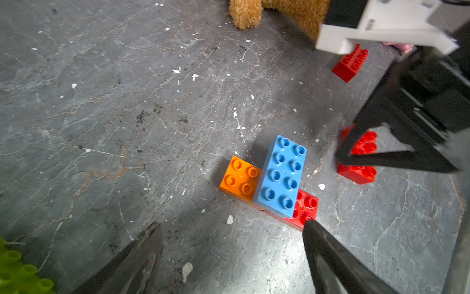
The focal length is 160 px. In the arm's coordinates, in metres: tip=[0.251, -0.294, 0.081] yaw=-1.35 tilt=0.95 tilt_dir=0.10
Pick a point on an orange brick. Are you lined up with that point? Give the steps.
Orange brick: at (239, 183)
Where the gripper would land, going straight down: (222, 231)
Offset right in the picture ≈ 0.013 m
Offset up in the picture ≈ 0.039 m
Picture right, in the arm's axes = (cos(yaw), sin(yaw)) = (cos(-1.35), sin(-1.35)) = (0.219, -0.976)
Picture up, in the arm's axes = (-sin(yaw), cos(yaw)) = (0.976, 0.219)
Move = offset right · picture right + offset up · picture up = 0.013 · (0.219, -0.976) + 0.039 · (0.976, 0.219) = (0.041, -0.004) m
Goal = tip + move = (0.251, -0.294) + (0.041, -0.004) = (0.292, -0.298) m
Distance to move = √(0.041² + (-0.004)²) = 0.041 m
Lined up (within 0.02 m)? 0.041 ≥ 0.02, so no
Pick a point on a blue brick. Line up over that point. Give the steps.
Blue brick: at (276, 191)
Where the gripper would land, going straight down: (222, 231)
Offset right in the picture ≈ 0.042 m
Offset up in the picture ≈ 0.028 m
Picture right, in the arm's axes = (cos(yaw), sin(yaw)) = (cos(-1.35), sin(-1.35)) = (0.219, -0.976)
Picture up, in the arm's axes = (-sin(yaw), cos(yaw)) = (0.976, 0.219)
Move = offset right · picture right + offset up · picture up = 0.042 · (0.219, -0.976) + 0.028 · (0.976, 0.219) = (0.037, -0.035) m
Goal = tip + move = (0.251, -0.294) + (0.037, -0.035) = (0.288, -0.329) m
Distance to move = √(0.037² + (-0.035)²) = 0.051 m
Lined up before moving (within 0.02 m)? 0.051 ≥ 0.02, so no
